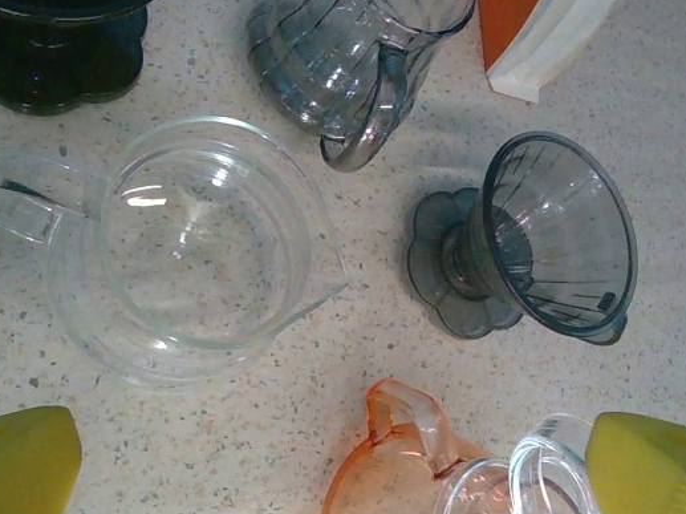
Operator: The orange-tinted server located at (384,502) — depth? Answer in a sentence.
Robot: The distance between the lens and the orange-tinted server located at (384,502) is 10.6 inches.
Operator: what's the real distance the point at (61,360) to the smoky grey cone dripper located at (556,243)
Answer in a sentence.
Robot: The 3D distance between the point at (61,360) and the smoky grey cone dripper located at (556,243) comes to 10.5 inches.
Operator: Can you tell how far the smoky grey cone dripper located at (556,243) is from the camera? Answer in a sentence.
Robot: Looking through the camera, the smoky grey cone dripper located at (556,243) is about 12.1 inches away.
